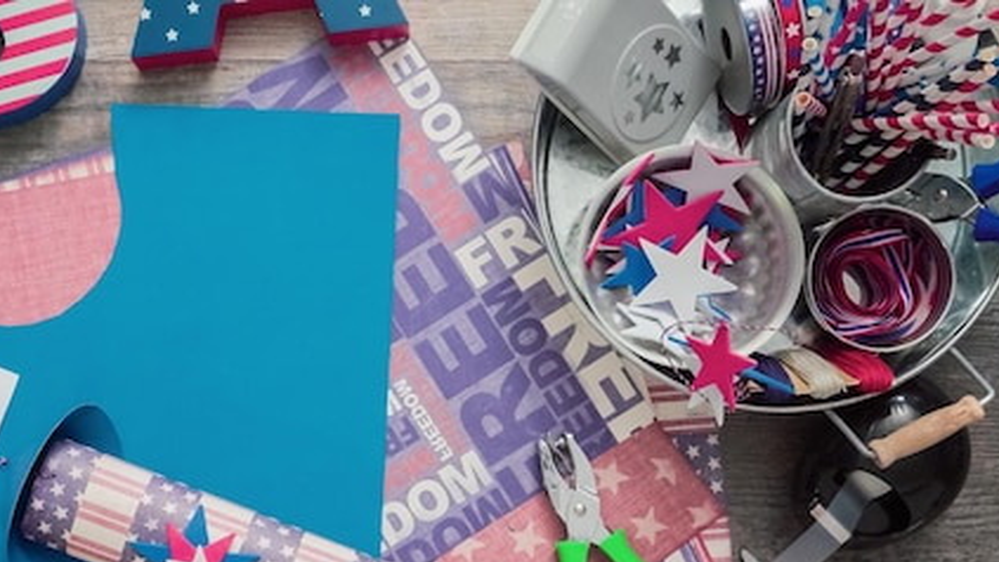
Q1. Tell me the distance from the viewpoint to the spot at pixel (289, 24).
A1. Approximately 1.166 metres

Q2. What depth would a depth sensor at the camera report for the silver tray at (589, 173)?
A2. Approximately 1.111 metres

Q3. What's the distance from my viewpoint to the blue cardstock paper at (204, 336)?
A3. Approximately 1.153 metres

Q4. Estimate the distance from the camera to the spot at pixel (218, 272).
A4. Approximately 1.156 metres

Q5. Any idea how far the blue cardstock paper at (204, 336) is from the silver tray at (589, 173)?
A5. Approximately 0.264 metres

